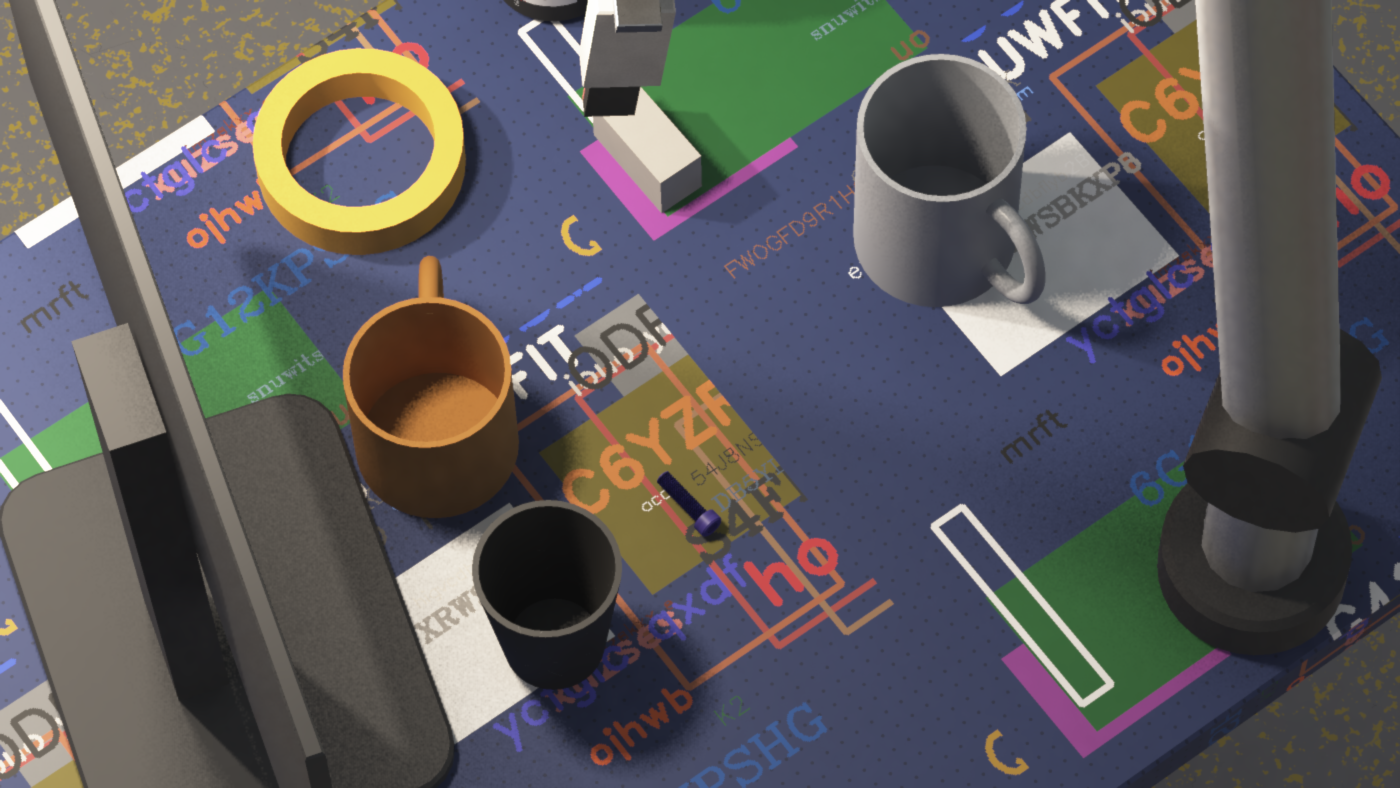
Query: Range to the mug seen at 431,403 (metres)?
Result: 2.37m
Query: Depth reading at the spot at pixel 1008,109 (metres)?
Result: 2.34m
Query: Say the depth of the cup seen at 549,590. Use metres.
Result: 2.32m
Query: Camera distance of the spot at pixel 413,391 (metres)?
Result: 2.38m
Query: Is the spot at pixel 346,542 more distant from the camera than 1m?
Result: yes
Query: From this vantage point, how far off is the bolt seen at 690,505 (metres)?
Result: 2.34m
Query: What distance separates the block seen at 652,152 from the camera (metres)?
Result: 2.40m
